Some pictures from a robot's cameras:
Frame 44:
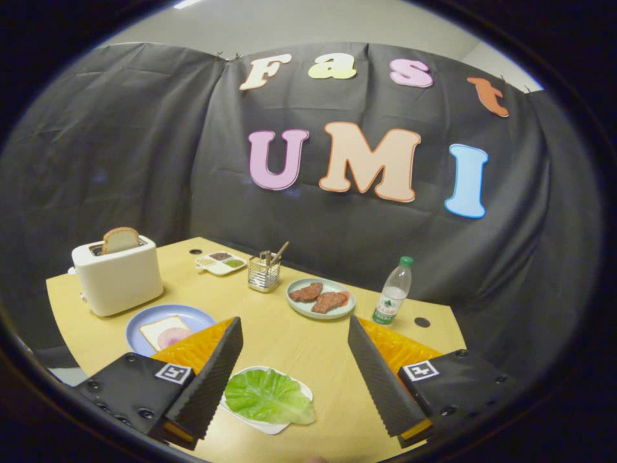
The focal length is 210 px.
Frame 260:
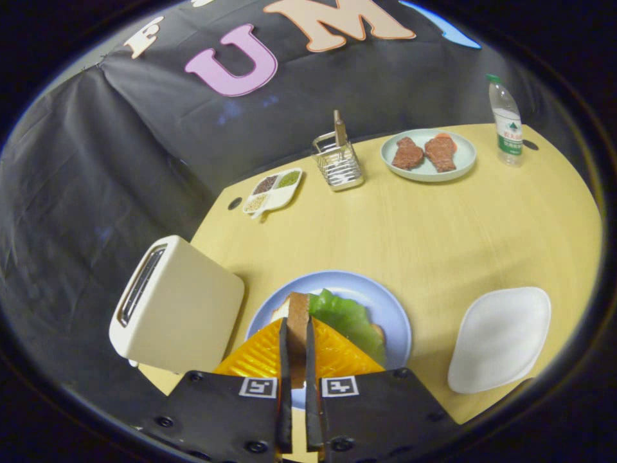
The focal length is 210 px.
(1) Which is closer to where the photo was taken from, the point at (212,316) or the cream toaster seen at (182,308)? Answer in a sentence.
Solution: Of the point at (212,316) and the cream toaster seen at (182,308), the one in front from the camera's view is the cream toaster seen at (182,308).
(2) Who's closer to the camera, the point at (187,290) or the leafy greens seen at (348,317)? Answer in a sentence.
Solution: In this photo, of the point at (187,290) and the leafy greens seen at (348,317), the one closer to the camera is the leafy greens seen at (348,317).
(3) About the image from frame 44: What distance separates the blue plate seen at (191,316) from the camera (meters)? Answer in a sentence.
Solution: In camera coordinates, the blue plate seen at (191,316) has a depth of 0.399 metres.
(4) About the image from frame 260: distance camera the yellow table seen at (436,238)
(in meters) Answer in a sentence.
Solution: Seen from the camera, the yellow table seen at (436,238) lies at a depth of 0.264 metres.
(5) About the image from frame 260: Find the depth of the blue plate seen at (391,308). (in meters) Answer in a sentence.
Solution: From the look of it, the blue plate seen at (391,308) is 0.212 metres from the camera.
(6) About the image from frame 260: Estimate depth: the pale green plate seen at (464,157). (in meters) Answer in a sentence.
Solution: The photo places the pale green plate seen at (464,157) at a depth of 0.311 metres.
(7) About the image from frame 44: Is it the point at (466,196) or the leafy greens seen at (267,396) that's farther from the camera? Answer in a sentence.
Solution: Of the point at (466,196) and the leafy greens seen at (267,396), the one farther from the camera is the point at (466,196).
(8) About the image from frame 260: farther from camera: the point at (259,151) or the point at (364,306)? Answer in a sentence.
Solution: Comparing the point at (364,306) and the point at (259,151), the more distant object is the point at (259,151).
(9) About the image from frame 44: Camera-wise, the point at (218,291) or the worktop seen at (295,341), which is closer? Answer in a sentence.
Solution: Between the point at (218,291) and the worktop seen at (295,341), the one that comes first in depth is the worktop seen at (295,341).
